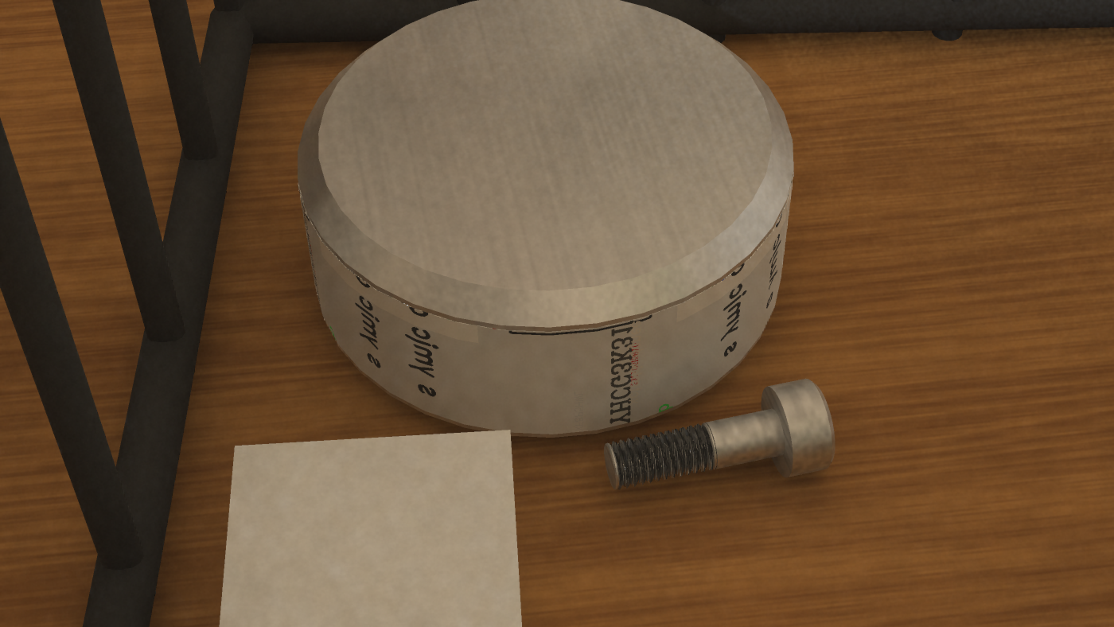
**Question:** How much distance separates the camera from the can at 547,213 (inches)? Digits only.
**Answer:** 10.6

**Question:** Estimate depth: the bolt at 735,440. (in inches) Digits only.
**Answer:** 10.6

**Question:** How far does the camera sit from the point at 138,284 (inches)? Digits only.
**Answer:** 10.8

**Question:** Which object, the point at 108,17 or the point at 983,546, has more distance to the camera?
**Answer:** point at 108,17

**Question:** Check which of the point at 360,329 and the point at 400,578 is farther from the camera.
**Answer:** point at 360,329

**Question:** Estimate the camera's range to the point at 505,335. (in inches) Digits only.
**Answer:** 10.2

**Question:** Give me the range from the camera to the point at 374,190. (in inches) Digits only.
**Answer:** 10.8

